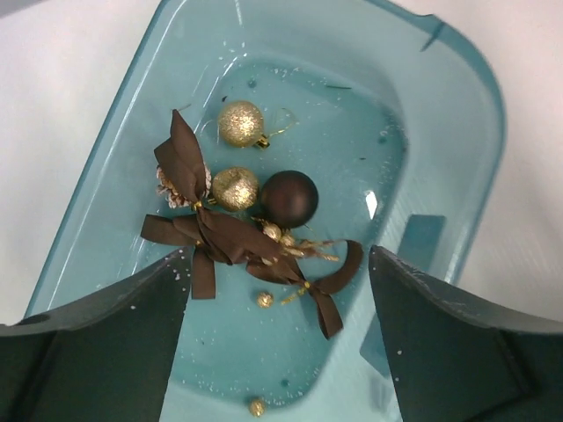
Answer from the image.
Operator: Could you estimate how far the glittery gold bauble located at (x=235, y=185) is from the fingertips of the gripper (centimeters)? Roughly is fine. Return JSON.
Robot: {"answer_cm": 13}
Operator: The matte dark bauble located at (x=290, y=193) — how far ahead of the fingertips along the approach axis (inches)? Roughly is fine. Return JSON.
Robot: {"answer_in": 4}
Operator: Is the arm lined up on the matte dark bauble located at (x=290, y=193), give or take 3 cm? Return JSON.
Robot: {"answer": false}
